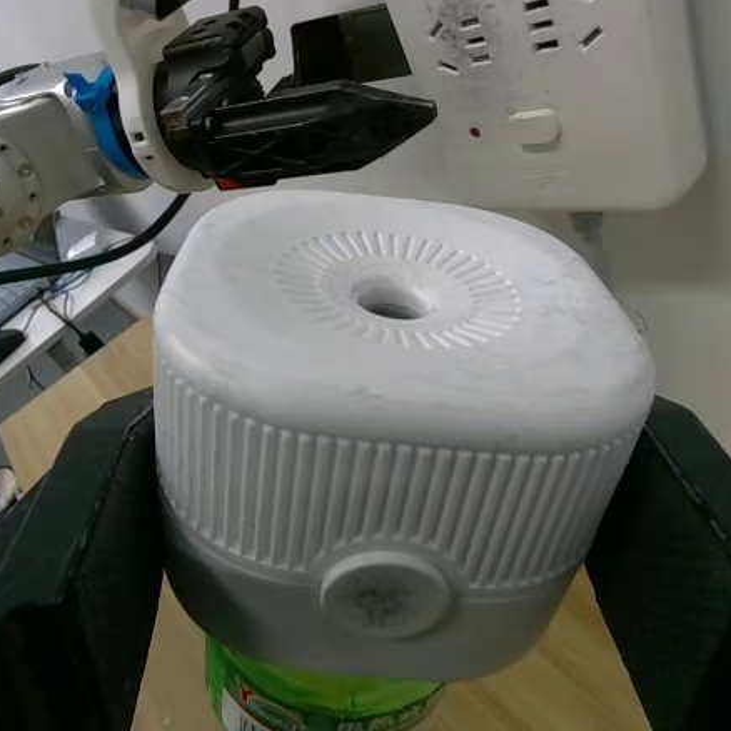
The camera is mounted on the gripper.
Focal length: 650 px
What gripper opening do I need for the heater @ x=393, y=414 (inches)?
2.0 in wide.
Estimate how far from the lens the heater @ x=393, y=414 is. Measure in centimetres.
Depth: 6.1 cm.
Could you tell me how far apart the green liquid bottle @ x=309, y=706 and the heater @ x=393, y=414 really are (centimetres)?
About 5.0 cm, straight-line.
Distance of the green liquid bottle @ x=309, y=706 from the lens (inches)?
Maybe 3.4 in.
